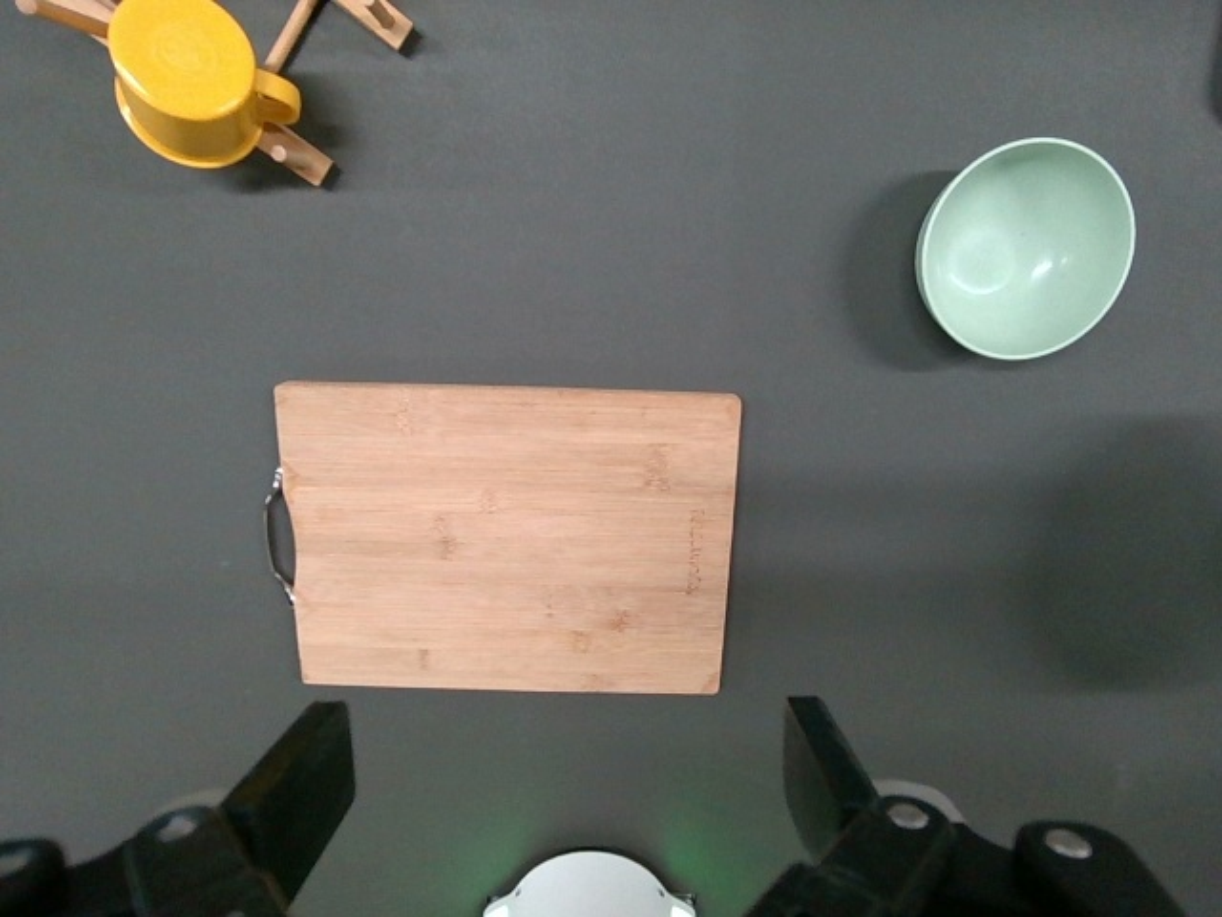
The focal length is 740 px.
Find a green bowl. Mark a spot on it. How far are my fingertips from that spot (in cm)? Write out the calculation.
Where the fingertips would meet: pixel (570, 746), depth ≈ 16.4 cm
Green bowl: pixel (1026, 251), depth ≈ 50.3 cm
Forward = object depth − fingertip depth = 50.3 − 16.4 = 33.9 cm
Right of the fingertips ≈ 29.1 cm
Down from the fingertips ≈ -21.0 cm
Total distance = √(forward² + right² + down²) = √(33.9² + 29.1² + (-21.0)²) = 49.4 cm
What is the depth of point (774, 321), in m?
0.524
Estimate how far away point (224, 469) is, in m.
0.547
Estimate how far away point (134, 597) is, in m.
0.572
